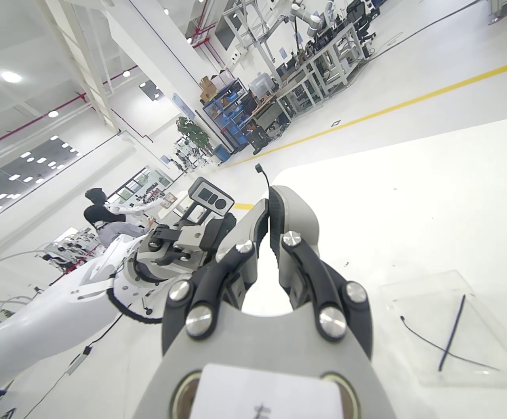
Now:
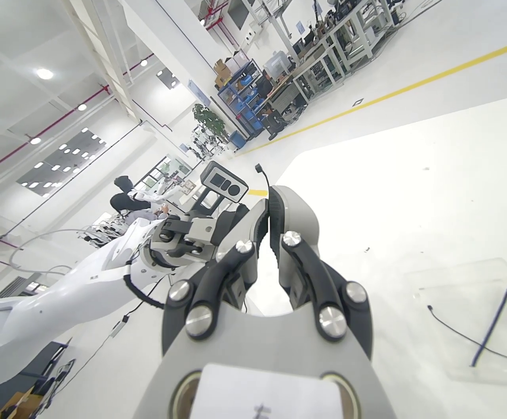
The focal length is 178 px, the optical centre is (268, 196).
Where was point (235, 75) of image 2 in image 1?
[220, 92]
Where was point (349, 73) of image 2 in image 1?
[327, 97]
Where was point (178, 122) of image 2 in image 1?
[160, 133]
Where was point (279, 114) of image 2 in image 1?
[263, 130]
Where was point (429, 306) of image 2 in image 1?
[401, 317]
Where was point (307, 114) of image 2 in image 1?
[289, 131]
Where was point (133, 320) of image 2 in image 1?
[95, 351]
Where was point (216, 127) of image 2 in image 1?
[200, 140]
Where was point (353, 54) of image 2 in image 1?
[331, 80]
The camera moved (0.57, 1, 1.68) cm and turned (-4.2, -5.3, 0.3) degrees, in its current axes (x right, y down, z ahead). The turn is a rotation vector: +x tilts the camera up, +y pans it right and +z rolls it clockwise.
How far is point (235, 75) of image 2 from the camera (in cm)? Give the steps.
In image 1: (220, 92)
Lens distortion: small
Corrected for the turn = (220, 92) rotated by (4.2, 5.3, -0.3) degrees = (235, 76)
Shift in y = 76 - 75 = 1 px, too small to triangulate
Depth by eye ≈ 391.2 cm
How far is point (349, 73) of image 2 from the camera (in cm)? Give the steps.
In image 1: (327, 97)
Lens distortion: small
Corrected for the turn = (327, 97) rotated by (4.2, 5.3, -0.3) degrees = (349, 75)
Shift in y = 75 - 73 = 2 px, too small to triangulate
Depth by eye ≈ 351.7 cm
